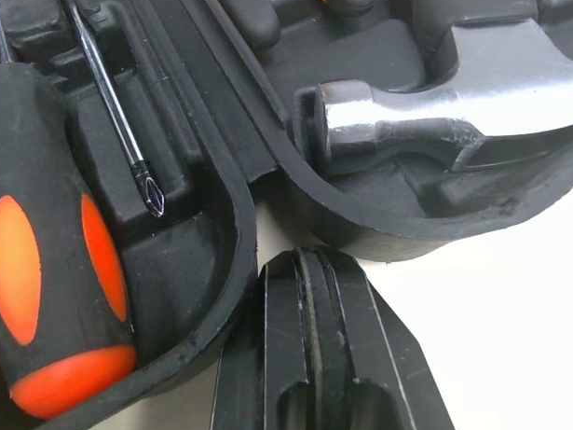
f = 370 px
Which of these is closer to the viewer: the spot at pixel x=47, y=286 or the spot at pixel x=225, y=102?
Between the spot at pixel x=225, y=102 and the spot at pixel x=47, y=286, the nearer to the camera turns out to be the spot at pixel x=47, y=286.
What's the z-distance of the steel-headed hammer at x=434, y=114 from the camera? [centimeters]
The steel-headed hammer at x=434, y=114 sits 9.0 cm from the camera.
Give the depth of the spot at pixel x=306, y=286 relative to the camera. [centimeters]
The estimated depth of the spot at pixel x=306, y=286 from the camera is 7.1 cm.
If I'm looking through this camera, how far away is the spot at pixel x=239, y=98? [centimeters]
The estimated depth of the spot at pixel x=239, y=98 from the camera is 9.6 cm.
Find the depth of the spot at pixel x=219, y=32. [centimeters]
The z-distance from the camera to the spot at pixel x=219, y=32 is 10.4 cm.
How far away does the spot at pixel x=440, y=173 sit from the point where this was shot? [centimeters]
Relative to the camera, the spot at pixel x=440, y=173 sits at a depth of 9.9 cm.
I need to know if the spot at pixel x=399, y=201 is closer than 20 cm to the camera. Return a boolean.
True
